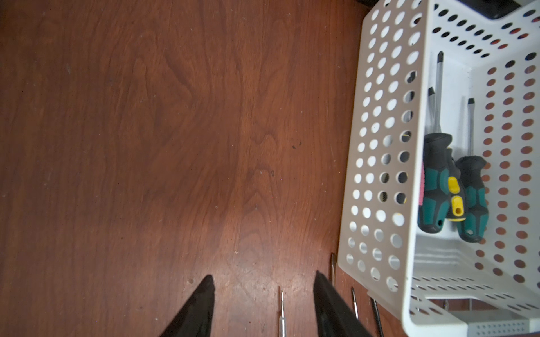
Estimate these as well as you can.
Only counting the approach direction, the screwdriver at column 471, row 228 is forward of the fingertip plane by 112 millimeters.
From where the picture was taken, the white perforated plastic bin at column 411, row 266 is about 127 millimeters away.
I need to move sideways to line up with the white perforated plastic bin, and the move is 99 millimeters right.
